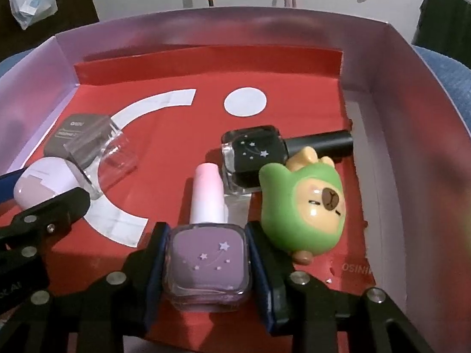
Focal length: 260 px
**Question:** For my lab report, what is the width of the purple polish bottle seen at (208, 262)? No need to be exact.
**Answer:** 3 centimeters

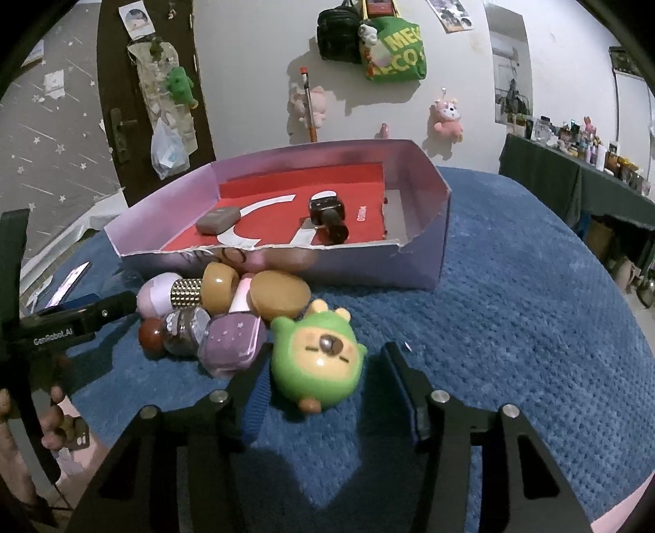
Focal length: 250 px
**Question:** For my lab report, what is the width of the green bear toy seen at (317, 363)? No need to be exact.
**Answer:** 4 centimeters

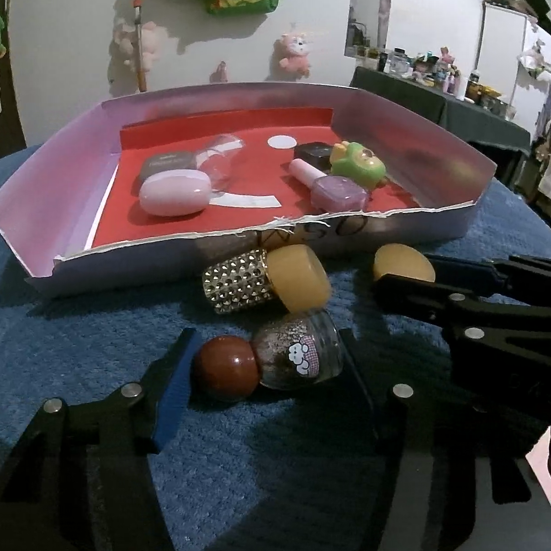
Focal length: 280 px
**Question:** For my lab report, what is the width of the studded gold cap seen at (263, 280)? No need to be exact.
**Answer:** 3 centimeters

